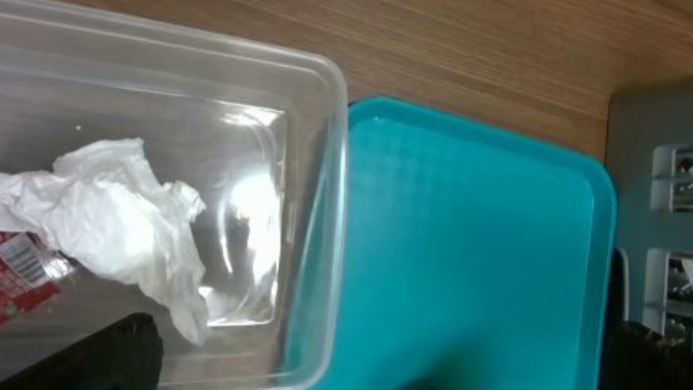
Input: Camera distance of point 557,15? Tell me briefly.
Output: The range from the camera to point 557,15 is 449 millimetres.
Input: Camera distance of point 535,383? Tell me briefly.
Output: In camera coordinates, point 535,383 has a depth of 424 millimetres.
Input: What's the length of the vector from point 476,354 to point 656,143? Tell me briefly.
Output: As the crow flies, point 476,354 to point 656,143 is 258 millimetres.
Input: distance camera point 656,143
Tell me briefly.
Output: The range from the camera to point 656,143 is 412 millimetres.
